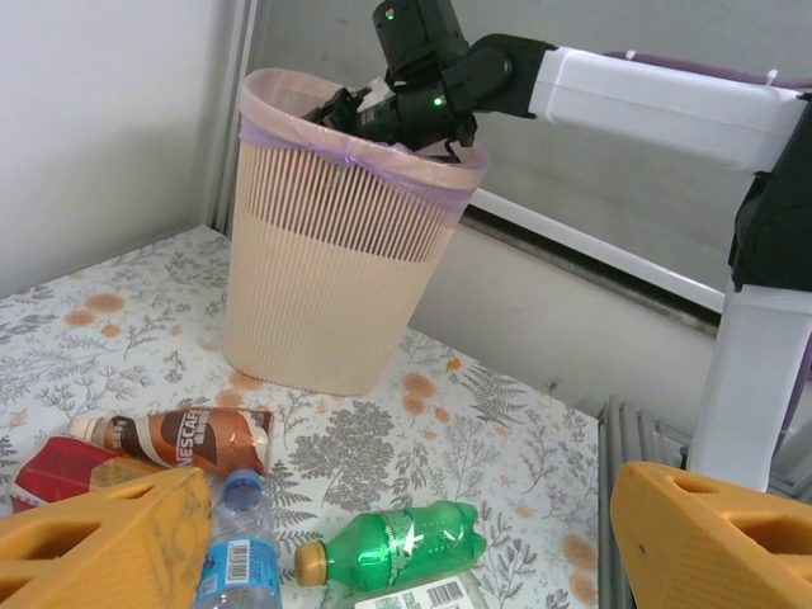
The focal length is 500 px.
To get to the green bottle in this view, which way must the blue label slide, left or right? right
Should the gripper move up or down in the image if it needs to get away from the green bottle? up
